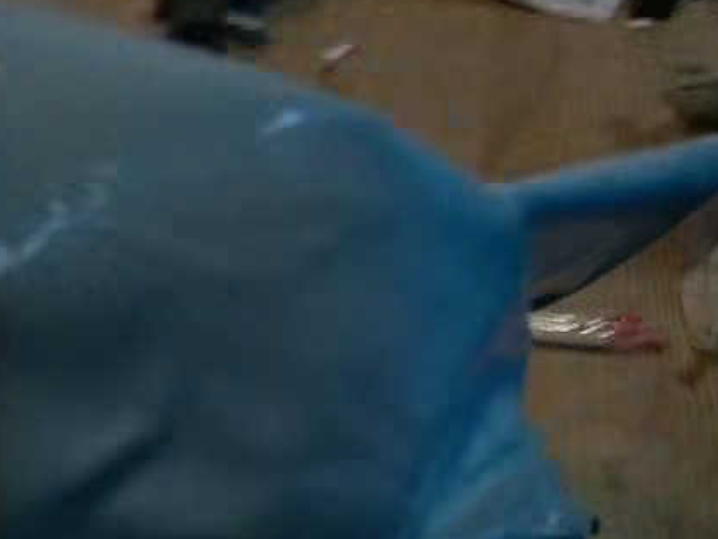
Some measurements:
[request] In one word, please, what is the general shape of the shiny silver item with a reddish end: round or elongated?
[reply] Elongated
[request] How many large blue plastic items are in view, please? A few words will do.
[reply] Just one
[request] The spot at pixel column 503, row 49 further away than the spot at pixel column 606, row 201?
[reply] Yes.
[request] Compared with the spot at pixel column 501, row 147, is the bag located at column 133, row 370 closer to the camera?
[reply] Yes.
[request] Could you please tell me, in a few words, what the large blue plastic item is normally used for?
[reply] Holding or carrying things
[request] am i right that the spot at pixel column 711, row 50 is further from camera than the spot at pixel column 204, row 332
[reply] Yes.
[request] Are the camera and the spot at pixel column 297, row 470 separated by more than 36 mm?
[reply] Yes.
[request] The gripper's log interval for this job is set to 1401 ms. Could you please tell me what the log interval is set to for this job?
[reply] The log interval is set to 1401 ms.
